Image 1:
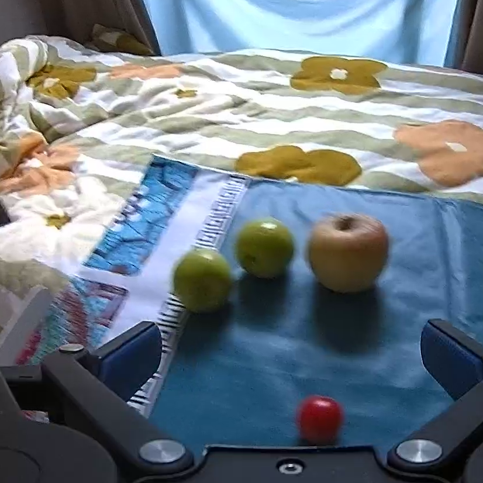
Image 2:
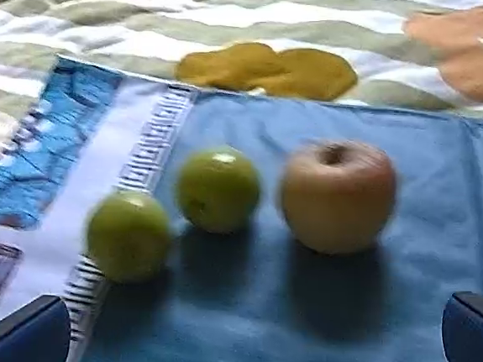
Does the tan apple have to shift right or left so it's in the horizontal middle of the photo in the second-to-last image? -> left
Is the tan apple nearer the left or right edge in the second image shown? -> right
